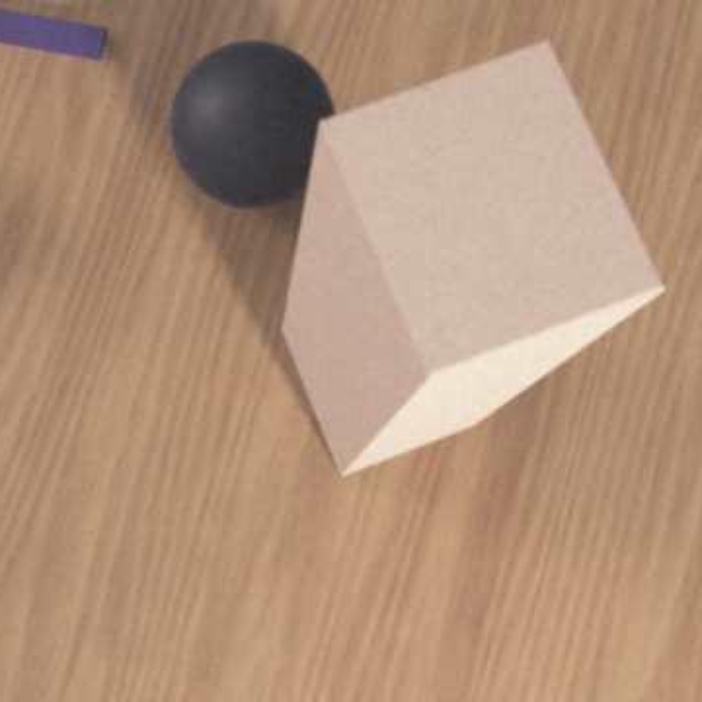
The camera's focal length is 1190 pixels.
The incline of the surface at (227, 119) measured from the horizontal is 25°.
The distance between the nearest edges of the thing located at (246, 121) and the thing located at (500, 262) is 4 centimetres.
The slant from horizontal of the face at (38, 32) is 0°.
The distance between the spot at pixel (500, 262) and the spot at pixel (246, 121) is 19 centimetres.
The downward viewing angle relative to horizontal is 77°.
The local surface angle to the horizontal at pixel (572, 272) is 0°.
